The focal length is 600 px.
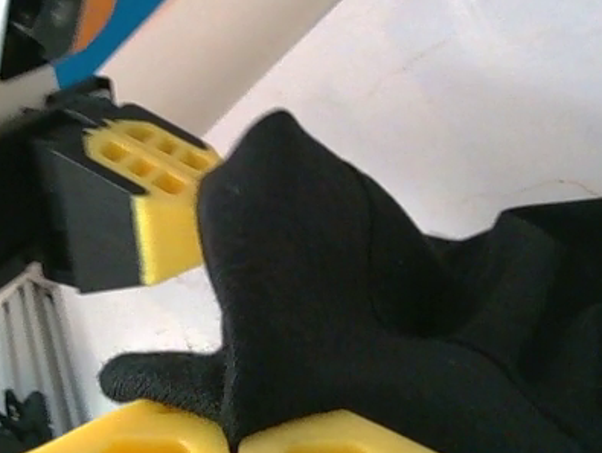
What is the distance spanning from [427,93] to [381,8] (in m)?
0.175

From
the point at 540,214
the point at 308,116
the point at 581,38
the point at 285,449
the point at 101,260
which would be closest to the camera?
the point at 285,449

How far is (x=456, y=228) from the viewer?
0.440 m

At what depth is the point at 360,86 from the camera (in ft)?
1.969

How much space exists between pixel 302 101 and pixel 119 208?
47.5 cm

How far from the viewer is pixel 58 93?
0.755 ft

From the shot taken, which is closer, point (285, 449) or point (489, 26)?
point (285, 449)

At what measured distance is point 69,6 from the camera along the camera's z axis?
0.198 meters

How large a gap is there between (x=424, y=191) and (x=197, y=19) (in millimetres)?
414

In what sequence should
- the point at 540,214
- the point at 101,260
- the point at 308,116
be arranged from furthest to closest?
the point at 308,116
the point at 540,214
the point at 101,260

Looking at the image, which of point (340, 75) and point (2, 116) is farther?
point (340, 75)

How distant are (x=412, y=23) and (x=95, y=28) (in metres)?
0.362

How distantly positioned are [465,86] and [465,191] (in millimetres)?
113

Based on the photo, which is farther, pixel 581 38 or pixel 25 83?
pixel 581 38

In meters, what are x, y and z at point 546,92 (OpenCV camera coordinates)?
(0.182, -0.101, 0.464)

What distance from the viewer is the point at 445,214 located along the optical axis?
452mm

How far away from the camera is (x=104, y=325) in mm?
615

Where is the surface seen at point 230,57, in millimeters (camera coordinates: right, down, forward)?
(-93, -224, 778)

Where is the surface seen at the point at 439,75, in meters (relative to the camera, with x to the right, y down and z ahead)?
(0.123, -0.135, 0.544)

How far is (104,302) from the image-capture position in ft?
2.097

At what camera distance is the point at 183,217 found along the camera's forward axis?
196mm

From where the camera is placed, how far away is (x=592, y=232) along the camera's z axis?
1.114 feet

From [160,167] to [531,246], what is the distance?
0.216 m
